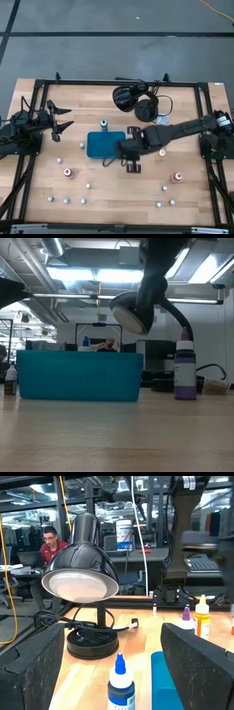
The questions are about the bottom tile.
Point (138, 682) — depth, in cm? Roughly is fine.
39 centimeters
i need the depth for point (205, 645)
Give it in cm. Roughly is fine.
8 centimeters
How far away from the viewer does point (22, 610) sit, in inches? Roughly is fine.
129 inches
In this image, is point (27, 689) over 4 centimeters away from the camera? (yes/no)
yes
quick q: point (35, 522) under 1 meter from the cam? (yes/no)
no
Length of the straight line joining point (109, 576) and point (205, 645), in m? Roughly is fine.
0.27 meters
